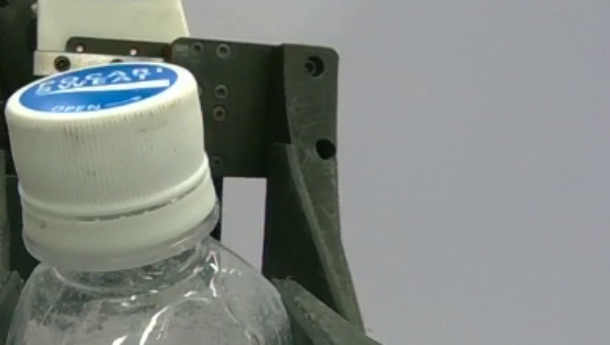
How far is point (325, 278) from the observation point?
0.671ft

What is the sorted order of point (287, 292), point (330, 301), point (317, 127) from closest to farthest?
point (287, 292) < point (330, 301) < point (317, 127)

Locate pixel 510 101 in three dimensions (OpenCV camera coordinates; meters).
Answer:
(0.209, -0.074, 0.783)

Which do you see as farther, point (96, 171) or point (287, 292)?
point (287, 292)

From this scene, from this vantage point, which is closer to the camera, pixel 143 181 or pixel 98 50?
pixel 143 181

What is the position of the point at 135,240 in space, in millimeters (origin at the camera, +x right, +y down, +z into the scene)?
(-24, 10, 93)

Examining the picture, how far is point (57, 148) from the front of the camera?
0.289ft

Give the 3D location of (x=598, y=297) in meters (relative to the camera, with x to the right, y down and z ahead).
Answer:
(0.349, 0.154, 0.913)

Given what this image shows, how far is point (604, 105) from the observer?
82.1 cm

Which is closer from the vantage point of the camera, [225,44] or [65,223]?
[65,223]

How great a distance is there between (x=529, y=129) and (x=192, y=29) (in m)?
0.39

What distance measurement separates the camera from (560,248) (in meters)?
0.87

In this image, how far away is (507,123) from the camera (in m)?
0.79

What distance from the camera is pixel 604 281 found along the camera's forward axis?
35.78 inches

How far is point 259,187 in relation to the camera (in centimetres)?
71.4

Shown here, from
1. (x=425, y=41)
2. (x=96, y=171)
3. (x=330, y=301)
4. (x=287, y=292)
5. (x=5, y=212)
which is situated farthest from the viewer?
(x=425, y=41)

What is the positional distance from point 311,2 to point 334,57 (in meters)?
0.43

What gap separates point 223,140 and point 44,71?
0.07m

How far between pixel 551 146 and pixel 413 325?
25.1 cm

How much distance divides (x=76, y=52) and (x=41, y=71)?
0.060 ft

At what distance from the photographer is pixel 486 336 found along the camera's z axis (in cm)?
87.9

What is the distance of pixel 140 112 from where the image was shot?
8.9cm

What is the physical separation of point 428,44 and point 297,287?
0.62 meters
